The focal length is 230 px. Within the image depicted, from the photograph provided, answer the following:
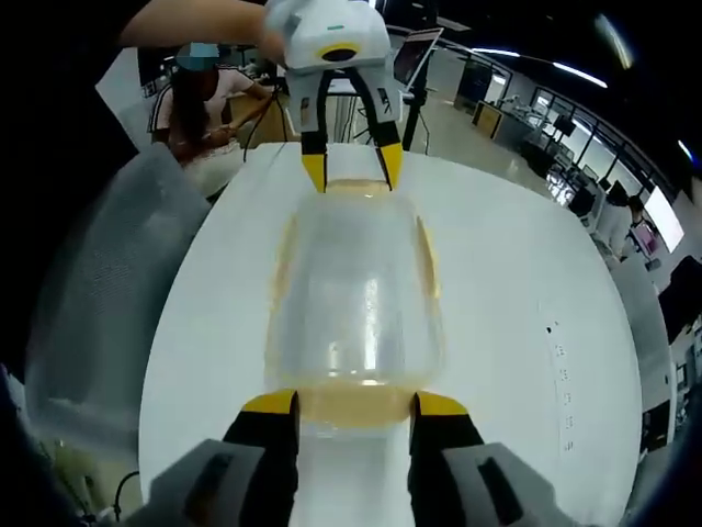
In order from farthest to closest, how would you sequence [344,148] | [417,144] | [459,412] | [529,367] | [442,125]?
[442,125]
[417,144]
[344,148]
[529,367]
[459,412]

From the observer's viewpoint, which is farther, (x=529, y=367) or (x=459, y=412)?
(x=529, y=367)

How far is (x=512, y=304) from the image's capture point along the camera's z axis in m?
0.298

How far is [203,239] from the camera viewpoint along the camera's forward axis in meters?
0.305

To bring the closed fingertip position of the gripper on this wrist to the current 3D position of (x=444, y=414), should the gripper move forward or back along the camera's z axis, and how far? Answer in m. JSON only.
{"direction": "back", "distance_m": 0.046}

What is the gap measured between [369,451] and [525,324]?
0.951ft

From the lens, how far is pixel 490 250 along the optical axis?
35.8 cm

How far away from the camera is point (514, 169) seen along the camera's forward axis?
2477 mm

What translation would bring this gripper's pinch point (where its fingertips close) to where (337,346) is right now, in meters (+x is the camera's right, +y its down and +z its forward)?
(-0.022, -0.004, 0.053)

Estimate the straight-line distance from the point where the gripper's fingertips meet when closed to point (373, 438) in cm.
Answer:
11.8

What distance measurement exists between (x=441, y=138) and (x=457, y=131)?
92.0cm

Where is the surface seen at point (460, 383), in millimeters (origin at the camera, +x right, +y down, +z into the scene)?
(126, 117, 228)

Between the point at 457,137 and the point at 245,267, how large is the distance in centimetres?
365.7

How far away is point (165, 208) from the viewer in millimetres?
264

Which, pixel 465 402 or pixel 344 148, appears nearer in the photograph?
pixel 465 402

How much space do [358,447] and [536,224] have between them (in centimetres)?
63.5

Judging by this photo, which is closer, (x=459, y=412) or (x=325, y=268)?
(x=459, y=412)

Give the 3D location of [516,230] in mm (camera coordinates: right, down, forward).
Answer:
(370, -118, 413)

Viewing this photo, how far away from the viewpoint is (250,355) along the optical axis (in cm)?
22.5

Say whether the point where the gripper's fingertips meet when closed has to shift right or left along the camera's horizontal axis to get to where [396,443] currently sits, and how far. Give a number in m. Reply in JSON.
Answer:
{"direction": "right", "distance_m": 0.035}

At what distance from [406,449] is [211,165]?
104.9 centimetres

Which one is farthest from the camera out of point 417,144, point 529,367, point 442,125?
point 442,125

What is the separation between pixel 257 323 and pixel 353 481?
0.201m

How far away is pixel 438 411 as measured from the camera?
86 millimetres

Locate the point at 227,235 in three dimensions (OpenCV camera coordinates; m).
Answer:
(-0.188, -0.072, 0.313)

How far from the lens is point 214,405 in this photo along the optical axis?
0.187 m

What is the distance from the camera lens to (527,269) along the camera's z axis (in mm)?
347
